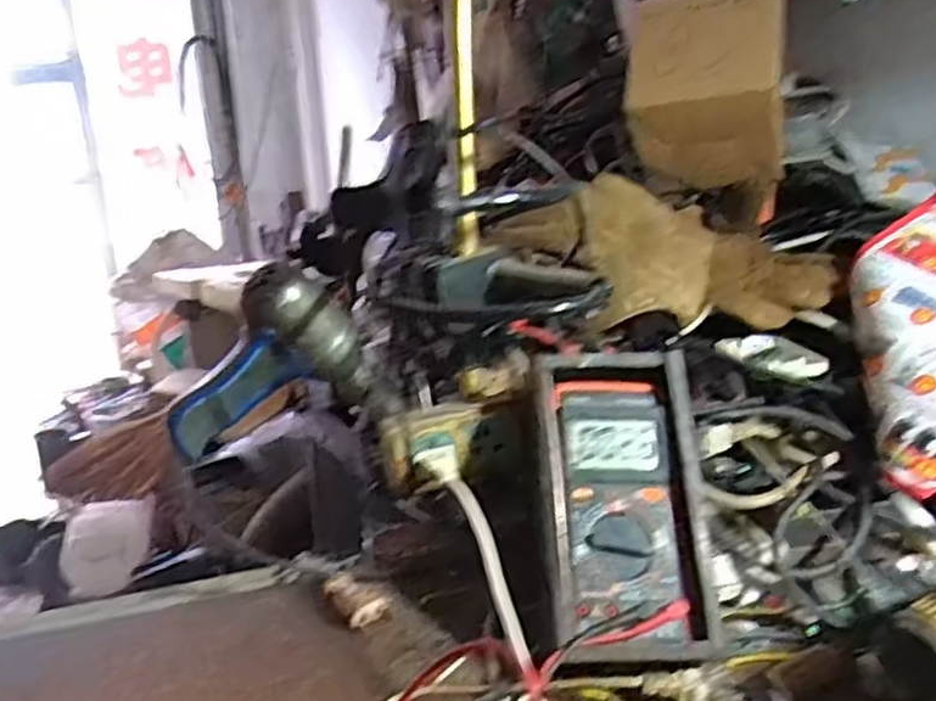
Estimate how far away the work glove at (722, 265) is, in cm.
83.4
